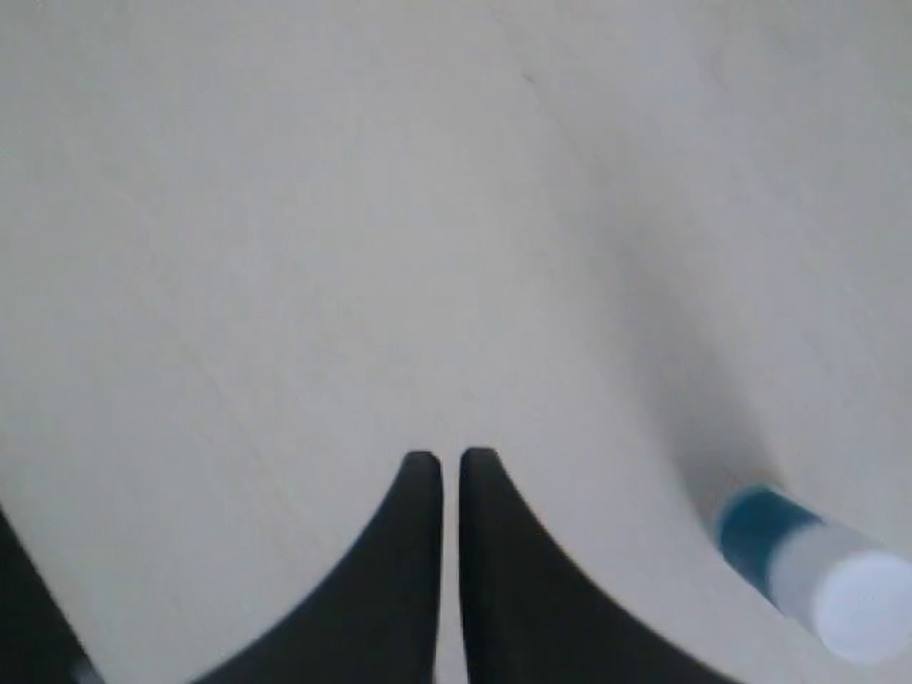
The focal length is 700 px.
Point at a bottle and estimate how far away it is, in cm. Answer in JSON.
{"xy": [805, 563], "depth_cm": 22.7}
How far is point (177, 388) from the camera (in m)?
0.27
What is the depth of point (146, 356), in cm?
26.4
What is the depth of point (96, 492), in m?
0.27
